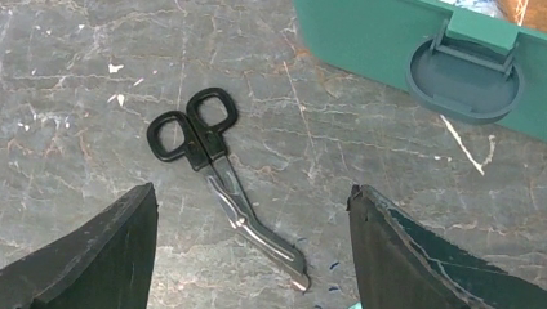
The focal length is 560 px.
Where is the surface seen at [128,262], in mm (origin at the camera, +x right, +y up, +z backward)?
(-30, -22, -115)

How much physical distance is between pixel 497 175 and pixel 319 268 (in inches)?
4.69

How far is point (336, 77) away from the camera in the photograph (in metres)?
0.36

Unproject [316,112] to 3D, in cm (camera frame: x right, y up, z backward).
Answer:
(2.8, 2.7, -36.1)

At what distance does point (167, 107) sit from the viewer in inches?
14.92

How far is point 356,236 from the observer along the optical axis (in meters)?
0.14

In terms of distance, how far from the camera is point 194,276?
347 millimetres

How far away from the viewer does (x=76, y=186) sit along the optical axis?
375mm

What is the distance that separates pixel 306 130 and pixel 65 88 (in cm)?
17.7

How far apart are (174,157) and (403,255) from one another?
0.28 m

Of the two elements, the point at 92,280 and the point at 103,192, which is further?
the point at 103,192

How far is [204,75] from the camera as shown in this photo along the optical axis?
1.248 ft

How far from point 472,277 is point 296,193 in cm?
26.4

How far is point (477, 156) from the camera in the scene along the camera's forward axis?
0.34 m

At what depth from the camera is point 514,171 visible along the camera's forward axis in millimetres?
333

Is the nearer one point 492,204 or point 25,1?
point 492,204

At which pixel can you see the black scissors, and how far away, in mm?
(223, 164), 360 mm

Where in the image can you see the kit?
[359,16]

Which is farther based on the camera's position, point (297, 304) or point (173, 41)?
point (173, 41)
